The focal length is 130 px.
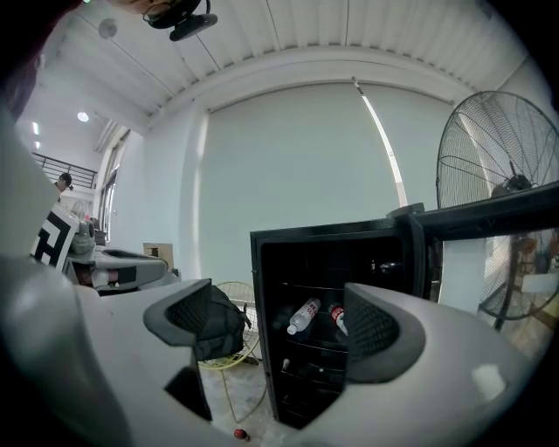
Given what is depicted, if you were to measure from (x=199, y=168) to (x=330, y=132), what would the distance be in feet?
4.306

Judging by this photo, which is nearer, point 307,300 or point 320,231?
point 320,231

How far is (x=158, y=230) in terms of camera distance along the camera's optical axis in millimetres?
1019

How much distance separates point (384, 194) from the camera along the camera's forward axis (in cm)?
82.0

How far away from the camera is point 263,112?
1111mm

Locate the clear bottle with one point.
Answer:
(305,316)

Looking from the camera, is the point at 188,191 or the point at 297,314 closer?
the point at 297,314

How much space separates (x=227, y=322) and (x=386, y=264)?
2.388 feet

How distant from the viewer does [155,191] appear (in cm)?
108.9

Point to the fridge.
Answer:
(333,323)

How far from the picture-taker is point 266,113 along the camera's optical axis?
1100mm

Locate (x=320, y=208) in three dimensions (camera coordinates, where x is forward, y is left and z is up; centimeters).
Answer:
(92.5, -32.5, 8.2)

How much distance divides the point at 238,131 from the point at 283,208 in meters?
0.923

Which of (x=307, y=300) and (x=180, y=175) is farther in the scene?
(x=180, y=175)

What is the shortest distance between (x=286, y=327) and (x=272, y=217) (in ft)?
2.387

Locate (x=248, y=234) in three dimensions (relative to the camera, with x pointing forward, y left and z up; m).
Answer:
(1.036, 0.223, -0.120)

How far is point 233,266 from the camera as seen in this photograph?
41.18 inches

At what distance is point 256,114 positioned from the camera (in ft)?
3.696

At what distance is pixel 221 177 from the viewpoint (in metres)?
1.146
